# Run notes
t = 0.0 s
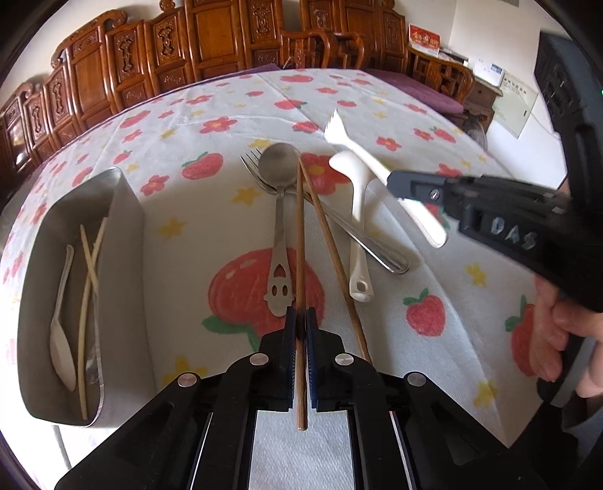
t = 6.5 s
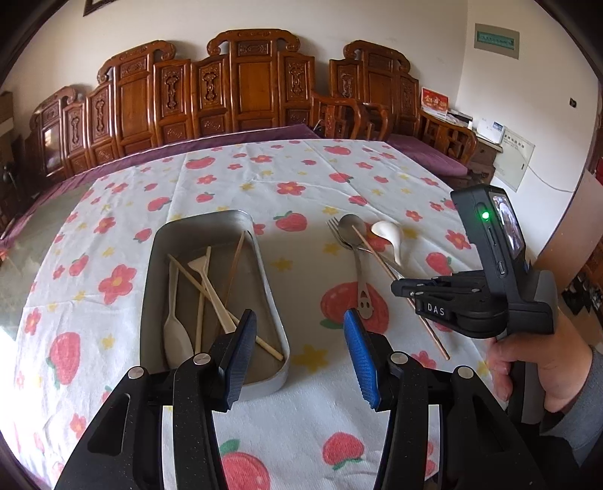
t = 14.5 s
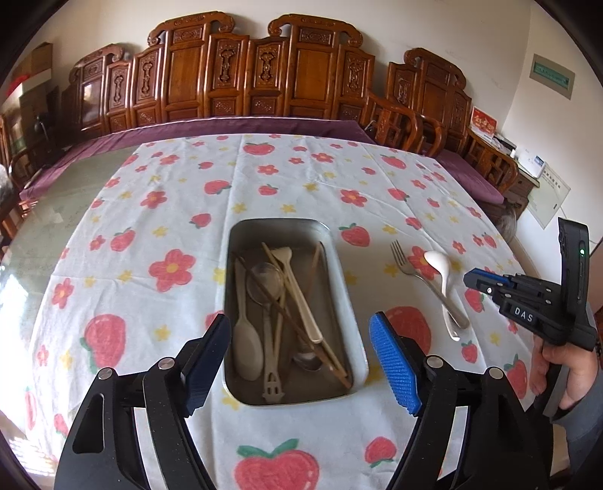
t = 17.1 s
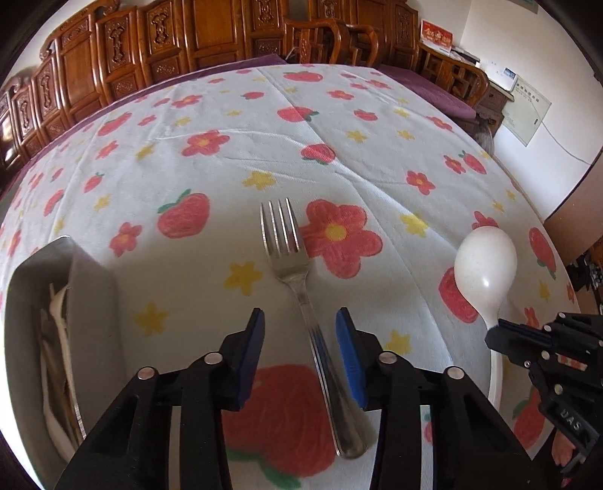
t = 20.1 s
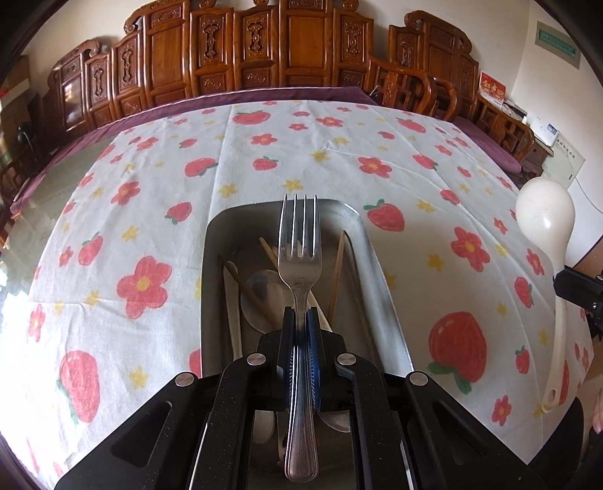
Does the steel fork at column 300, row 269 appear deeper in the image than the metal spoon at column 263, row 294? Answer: Nope.
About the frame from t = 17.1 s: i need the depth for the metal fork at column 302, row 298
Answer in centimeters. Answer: Its depth is about 14.7cm.
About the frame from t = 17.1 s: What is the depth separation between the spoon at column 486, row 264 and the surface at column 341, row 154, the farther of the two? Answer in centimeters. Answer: Roughly 10.9cm.
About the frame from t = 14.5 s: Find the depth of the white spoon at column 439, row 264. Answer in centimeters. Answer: Maybe 31.9cm.
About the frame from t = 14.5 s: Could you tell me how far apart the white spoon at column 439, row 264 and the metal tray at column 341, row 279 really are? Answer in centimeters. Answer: Straight line: 19.3cm.
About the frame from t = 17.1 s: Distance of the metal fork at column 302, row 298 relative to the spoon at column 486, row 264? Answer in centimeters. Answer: roughly 12.5cm
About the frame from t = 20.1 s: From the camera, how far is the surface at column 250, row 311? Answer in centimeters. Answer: Somewhere near 18.5cm.
